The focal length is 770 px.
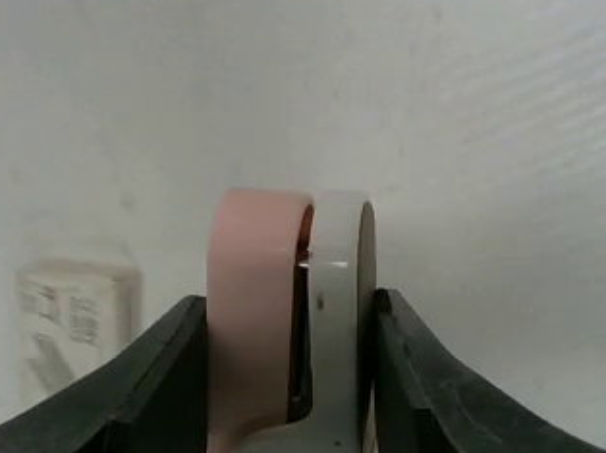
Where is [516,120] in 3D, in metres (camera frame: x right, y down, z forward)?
(0.053, -0.026, 0.186)

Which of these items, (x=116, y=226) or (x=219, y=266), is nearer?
(x=219, y=266)

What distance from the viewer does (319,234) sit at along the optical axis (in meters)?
0.134

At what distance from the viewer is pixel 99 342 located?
20.9 cm

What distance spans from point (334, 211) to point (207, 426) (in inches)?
1.76

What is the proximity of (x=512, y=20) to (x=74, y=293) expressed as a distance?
0.132 meters

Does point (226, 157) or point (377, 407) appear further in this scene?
point (226, 157)

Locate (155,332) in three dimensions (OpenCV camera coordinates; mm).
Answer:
(-23, 17, 120)

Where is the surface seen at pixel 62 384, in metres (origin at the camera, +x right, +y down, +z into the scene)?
(-0.066, 0.044, 0.213)

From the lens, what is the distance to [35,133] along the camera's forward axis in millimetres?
214

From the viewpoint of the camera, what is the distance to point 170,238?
0.695 feet

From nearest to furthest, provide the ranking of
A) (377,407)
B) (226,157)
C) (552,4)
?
(377,407)
(552,4)
(226,157)

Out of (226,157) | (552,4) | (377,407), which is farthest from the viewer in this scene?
(226,157)

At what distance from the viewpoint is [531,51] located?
182 millimetres

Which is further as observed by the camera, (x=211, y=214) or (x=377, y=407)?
(x=211, y=214)

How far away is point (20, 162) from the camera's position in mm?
216

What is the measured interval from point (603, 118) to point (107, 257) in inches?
5.40

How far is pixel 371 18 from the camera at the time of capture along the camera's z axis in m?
0.188

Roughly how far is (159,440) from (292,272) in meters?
0.040

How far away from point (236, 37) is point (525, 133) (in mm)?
77

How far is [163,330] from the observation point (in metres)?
0.121

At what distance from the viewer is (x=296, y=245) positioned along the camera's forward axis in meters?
0.132

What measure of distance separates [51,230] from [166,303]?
1.56 inches
